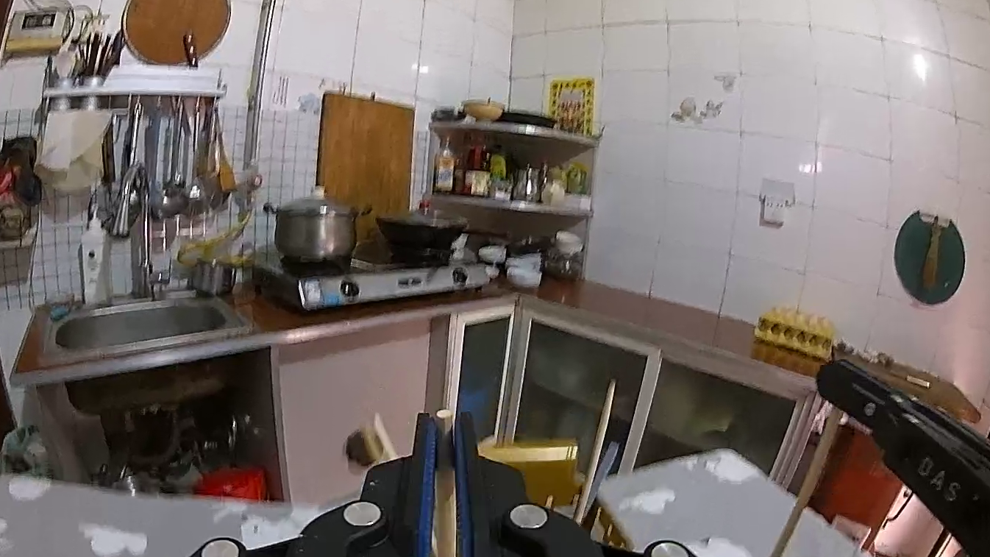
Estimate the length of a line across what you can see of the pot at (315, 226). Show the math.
Actual size: about 29.2 cm
Edges: (274, 240), (369, 210)
Size in the image = sqrt((369 - 274)^2 + (240 - 210)^2) = 100 px
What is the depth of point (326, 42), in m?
1.425
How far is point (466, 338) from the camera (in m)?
1.474
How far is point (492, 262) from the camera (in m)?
2.022
